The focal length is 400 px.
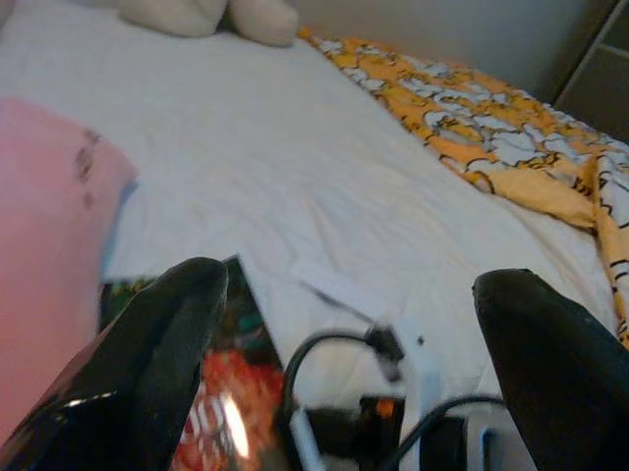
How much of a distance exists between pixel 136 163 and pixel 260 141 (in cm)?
21.3

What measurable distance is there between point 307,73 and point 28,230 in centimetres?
85.1

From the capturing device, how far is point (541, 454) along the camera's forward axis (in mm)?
76

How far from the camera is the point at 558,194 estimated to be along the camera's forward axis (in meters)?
0.73

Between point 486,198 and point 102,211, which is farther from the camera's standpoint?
point 486,198

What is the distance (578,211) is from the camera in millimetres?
707

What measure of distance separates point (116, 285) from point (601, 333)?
1.180ft

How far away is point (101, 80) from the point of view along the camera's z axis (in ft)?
2.22

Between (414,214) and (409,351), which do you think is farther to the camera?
(414,214)

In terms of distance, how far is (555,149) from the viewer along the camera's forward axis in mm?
965

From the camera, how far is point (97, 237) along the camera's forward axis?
11.99 inches

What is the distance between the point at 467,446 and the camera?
21.5 cm

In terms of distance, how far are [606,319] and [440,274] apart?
0.872 ft

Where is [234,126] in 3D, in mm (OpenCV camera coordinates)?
(-140, -196, 677)

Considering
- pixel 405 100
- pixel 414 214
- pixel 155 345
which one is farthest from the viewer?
pixel 405 100

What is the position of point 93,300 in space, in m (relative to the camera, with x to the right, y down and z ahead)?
(-0.151, 0.041, 0.269)

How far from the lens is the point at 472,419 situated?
22.1 cm

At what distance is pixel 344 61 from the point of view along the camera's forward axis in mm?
1138

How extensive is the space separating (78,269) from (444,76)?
4.343 feet

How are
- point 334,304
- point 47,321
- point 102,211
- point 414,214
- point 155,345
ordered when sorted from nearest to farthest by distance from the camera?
point 155,345, point 47,321, point 102,211, point 334,304, point 414,214

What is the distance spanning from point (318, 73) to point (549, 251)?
0.69 meters

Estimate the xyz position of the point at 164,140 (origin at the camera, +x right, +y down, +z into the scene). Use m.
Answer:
(-0.221, -0.146, 0.576)

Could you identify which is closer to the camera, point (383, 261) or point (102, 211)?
point (102, 211)
